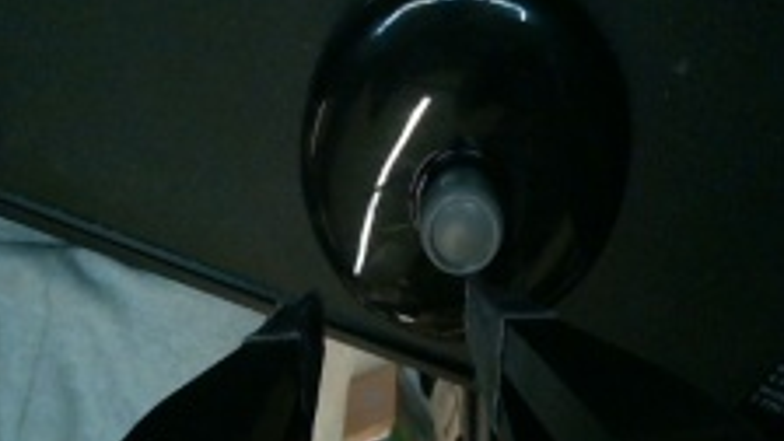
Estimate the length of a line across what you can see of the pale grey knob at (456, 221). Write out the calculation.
True size ≈ 2.6 cm
Edges: (422, 233), (498, 208)
Size in the image = √((498 − 422)² + (233 − 208)²) = 80 px
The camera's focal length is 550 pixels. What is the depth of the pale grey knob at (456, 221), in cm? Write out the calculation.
Depth = focal length × true size ÷ size in the image = 550 × 2.6 ÷ 80 = 17.9 cm
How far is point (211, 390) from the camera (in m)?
0.094
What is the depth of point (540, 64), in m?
0.175
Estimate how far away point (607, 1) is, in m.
0.172
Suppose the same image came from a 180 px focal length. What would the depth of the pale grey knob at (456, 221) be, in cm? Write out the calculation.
Depth = focal length × true size ÷ size in the image = 180 × 2.6 ÷ 80 = 5.8 cm
